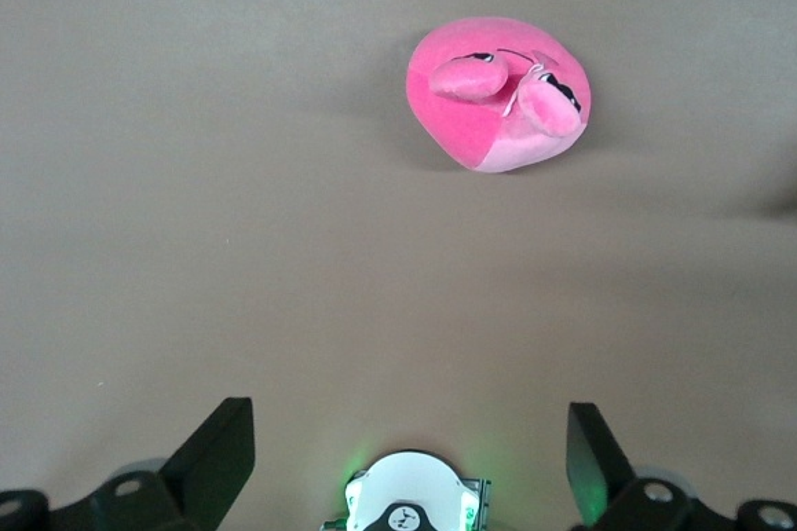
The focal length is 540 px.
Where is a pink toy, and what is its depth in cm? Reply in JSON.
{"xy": [497, 90], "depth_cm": 40.6}
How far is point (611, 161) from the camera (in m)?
0.590
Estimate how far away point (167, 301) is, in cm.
66.8
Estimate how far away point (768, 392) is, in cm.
64.8
